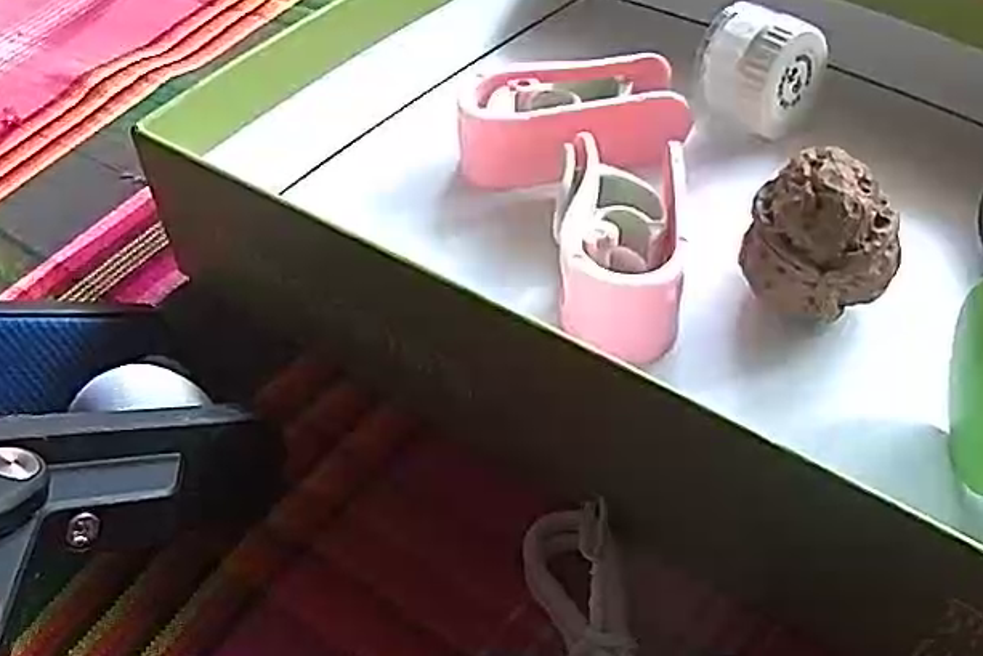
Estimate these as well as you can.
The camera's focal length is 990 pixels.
**Give the depth of the walnut at (826, 230) relative to the camera. Give it in metres.**
It's 0.153 metres away.

**How wide does the hand have to open to take the walnut at (826, 230), in metres?**
0.027 metres or so.

